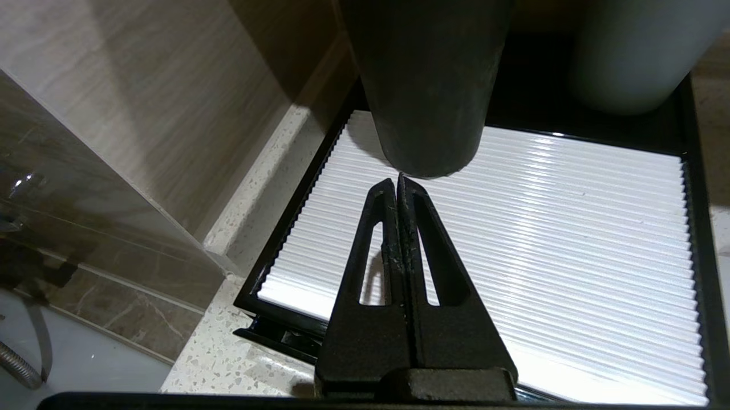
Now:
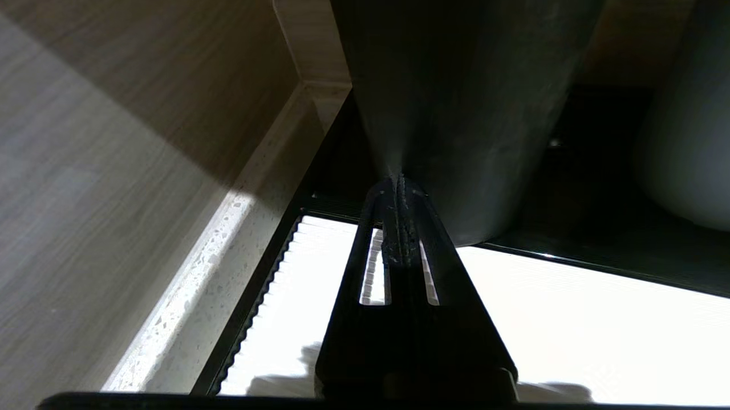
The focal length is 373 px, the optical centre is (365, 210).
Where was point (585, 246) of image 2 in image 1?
[531, 123]
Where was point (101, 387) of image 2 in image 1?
[220, 213]
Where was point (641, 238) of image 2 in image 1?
[565, 118]
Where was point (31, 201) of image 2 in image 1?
[203, 76]
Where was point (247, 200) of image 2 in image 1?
[305, 111]
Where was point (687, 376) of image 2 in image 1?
[576, 180]
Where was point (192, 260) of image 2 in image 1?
[270, 146]
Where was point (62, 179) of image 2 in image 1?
[216, 67]
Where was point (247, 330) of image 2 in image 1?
[322, 169]
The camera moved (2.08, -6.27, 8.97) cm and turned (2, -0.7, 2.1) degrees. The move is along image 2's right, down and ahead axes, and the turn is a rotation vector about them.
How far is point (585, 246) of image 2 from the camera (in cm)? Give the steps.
In image 1: (531, 123)
Lens distortion: small
Without the rotation = (531, 123) rotated by (-2, 0.7, -2.1) degrees = (532, 130)
Disparity in y = 130 - 246 = -116 px
Pixels from centre = 130 - 210 = -80 px
Depth = (focal length × move down - pixels from centre × move ahead) / disparity = (373 × (-6.27) - (-80) × 8.97) / (-116) = (-2338.71 - (-717.6)) / (-116) = -1621.11 / (-116) = 14.0 cm
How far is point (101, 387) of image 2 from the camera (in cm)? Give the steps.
In image 1: (220, 213)
Lens distortion: small
Without the rotation = (220, 213) rotated by (-2, 0.7, -2.1) degrees = (226, 231)
Disparity in y = 231 - 387 = -156 px
Pixels from centre = 231 - 210 = 21 px
Depth = (focal length × move down - pixels from centre × move ahead) / disparity = (373 × (-6.27) - 21 × 8.97) / (-156) = (-2338.71 - 188.37) / (-156) = -2527.08 / (-156) = 16.2 cm
